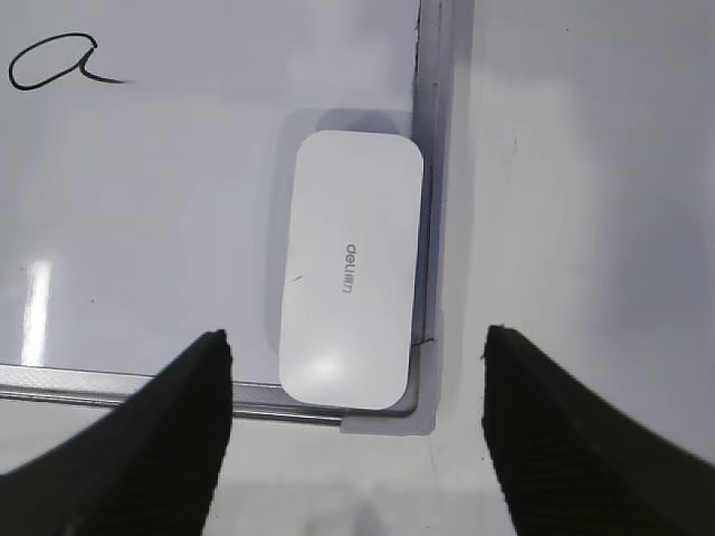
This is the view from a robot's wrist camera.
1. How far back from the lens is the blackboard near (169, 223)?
30.0 cm
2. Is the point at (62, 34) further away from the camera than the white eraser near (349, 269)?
yes
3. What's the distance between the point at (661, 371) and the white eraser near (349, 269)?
17.3 cm
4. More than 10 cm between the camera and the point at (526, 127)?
yes
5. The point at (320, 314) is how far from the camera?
25.9 cm
